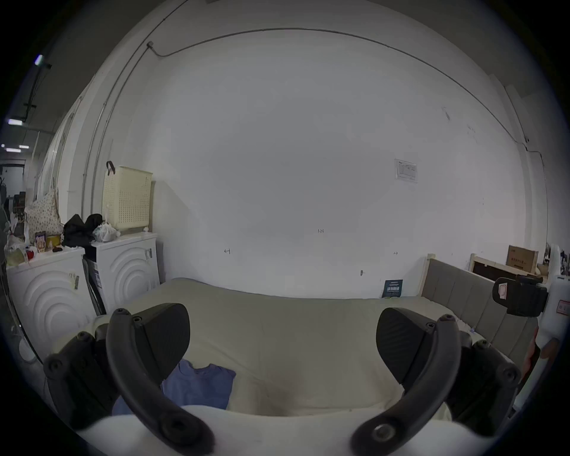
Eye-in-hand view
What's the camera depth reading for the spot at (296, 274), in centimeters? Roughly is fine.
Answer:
roughly 114 cm
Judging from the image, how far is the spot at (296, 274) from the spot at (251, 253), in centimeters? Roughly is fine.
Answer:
roughly 34 cm
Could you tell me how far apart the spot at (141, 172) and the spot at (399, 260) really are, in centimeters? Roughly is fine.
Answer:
roughly 212 cm
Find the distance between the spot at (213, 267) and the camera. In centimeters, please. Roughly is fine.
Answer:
roughly 118 cm
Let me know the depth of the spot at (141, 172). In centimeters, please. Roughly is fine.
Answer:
roughly 95 cm
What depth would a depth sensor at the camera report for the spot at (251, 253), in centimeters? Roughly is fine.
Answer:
roughly 115 cm
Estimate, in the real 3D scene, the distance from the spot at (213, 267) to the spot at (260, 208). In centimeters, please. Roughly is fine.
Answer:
roughly 58 cm
